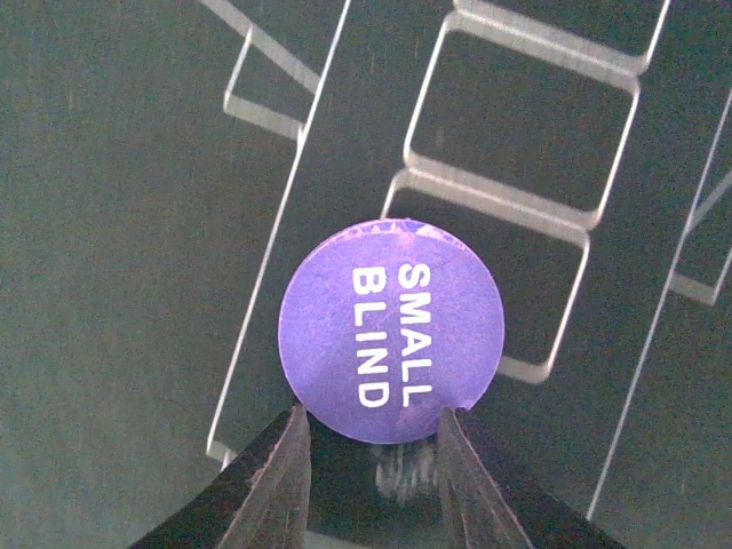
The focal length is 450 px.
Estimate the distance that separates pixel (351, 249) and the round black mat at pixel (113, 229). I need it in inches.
~2.0 inches
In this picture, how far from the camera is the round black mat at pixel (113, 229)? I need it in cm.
9.2 centimetres from the camera.
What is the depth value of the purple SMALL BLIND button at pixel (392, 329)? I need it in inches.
Its depth is about 3.5 inches.
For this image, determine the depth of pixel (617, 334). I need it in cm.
Looks like 9.9 centimetres.
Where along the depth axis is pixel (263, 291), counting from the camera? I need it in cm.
9.4 centimetres from the camera.
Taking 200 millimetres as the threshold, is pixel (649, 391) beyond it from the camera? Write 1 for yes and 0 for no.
0
